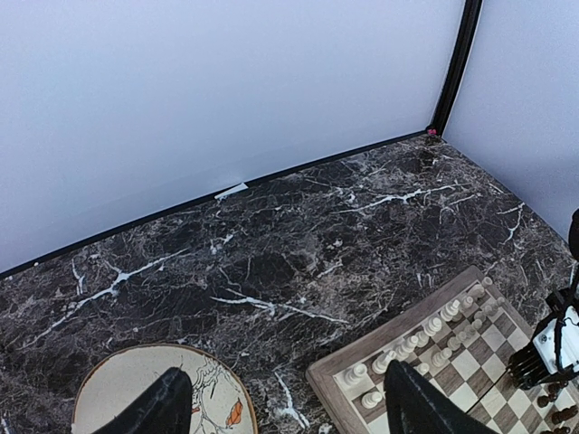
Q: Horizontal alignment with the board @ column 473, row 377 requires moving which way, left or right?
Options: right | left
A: right
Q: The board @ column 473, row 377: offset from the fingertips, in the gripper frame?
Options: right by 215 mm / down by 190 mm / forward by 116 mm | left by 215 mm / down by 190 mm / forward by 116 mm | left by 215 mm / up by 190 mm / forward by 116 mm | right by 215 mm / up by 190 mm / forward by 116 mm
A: right by 215 mm / down by 190 mm / forward by 116 mm
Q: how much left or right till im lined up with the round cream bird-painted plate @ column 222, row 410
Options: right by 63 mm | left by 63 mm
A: left by 63 mm
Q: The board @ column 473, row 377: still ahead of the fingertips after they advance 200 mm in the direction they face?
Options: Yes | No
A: No
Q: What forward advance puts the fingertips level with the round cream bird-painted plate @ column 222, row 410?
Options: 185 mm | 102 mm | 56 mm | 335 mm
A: 102 mm
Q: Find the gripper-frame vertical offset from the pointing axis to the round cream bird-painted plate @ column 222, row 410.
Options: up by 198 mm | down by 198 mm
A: down by 198 mm
